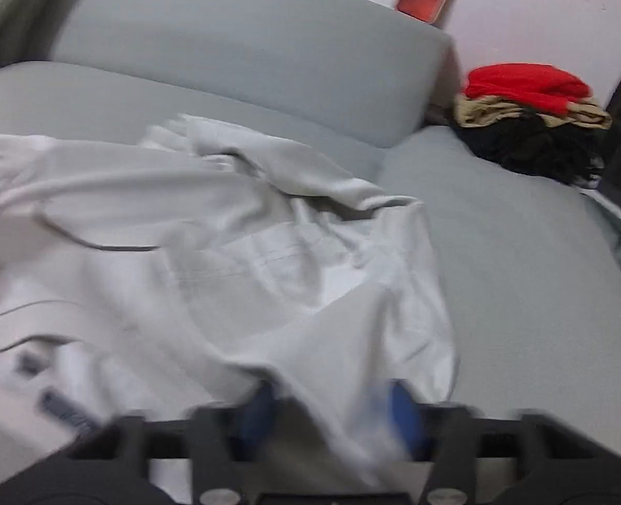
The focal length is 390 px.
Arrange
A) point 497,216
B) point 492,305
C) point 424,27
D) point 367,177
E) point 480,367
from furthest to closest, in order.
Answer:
point 424,27 > point 367,177 > point 497,216 > point 492,305 > point 480,367

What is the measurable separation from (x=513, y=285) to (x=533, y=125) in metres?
0.314

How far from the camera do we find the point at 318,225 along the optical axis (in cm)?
32.4

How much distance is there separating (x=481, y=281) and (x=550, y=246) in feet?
0.327

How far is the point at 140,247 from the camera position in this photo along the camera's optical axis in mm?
223

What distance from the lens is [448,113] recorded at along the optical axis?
1.989 ft

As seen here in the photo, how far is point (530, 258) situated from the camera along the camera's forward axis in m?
0.275

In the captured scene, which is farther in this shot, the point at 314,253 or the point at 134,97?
the point at 134,97

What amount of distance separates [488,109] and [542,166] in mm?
113

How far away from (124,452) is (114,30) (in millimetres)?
804

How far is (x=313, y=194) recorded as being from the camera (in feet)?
1.134

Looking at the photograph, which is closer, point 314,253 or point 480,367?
point 480,367

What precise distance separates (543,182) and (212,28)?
22.68 inches

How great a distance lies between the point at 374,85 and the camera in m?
0.575

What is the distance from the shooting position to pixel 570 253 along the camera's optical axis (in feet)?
0.944

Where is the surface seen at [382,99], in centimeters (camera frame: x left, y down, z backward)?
(-11.1, -24.7, -57.7)

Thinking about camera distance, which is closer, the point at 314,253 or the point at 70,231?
the point at 70,231

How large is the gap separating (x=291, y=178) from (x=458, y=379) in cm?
21.6

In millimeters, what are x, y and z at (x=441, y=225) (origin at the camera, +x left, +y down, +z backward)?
(-114, -25, -327)

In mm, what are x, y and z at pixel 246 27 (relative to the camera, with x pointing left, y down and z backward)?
(115, -389, -580)

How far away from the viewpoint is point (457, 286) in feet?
0.829

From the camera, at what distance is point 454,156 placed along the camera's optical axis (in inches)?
18.19

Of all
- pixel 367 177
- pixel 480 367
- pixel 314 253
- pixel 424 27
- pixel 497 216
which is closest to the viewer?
pixel 480 367
